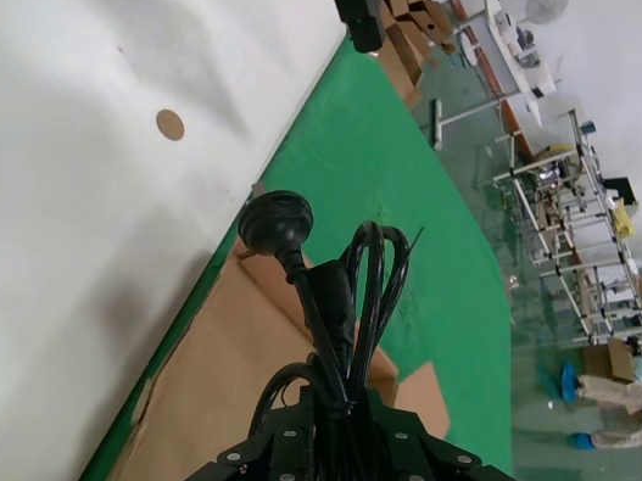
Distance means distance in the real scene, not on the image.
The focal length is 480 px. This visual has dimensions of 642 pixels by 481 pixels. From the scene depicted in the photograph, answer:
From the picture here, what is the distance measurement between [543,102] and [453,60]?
0.978 m

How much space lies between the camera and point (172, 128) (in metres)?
0.371

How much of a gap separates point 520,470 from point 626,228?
7.468 ft

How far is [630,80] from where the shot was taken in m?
4.196

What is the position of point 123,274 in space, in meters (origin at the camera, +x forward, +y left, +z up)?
(0.306, 0.128, -0.022)

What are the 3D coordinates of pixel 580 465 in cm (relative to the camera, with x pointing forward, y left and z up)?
(357.1, -191.2, -166.2)

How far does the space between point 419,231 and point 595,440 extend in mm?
4140

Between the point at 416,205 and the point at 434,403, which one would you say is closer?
the point at 434,403

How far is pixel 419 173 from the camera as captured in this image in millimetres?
746

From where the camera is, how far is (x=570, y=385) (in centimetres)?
396.5

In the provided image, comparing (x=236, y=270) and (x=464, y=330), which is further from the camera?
(x=464, y=330)

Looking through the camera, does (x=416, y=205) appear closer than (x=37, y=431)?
No

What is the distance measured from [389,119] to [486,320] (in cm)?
37.0

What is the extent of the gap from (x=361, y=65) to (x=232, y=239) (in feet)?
1.322

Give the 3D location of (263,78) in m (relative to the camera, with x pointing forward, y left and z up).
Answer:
(0.492, 0.060, 0.169)

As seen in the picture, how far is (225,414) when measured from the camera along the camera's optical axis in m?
0.334

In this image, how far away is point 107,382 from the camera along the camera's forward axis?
0.914 ft

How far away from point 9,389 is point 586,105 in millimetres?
5101

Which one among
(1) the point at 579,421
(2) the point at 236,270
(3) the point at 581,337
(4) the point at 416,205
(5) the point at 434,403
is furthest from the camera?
(3) the point at 581,337

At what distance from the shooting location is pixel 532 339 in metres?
3.576

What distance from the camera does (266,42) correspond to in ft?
1.678

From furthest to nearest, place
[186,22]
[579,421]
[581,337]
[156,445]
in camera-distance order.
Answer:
[581,337] → [579,421] → [186,22] → [156,445]

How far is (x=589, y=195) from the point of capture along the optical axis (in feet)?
14.428
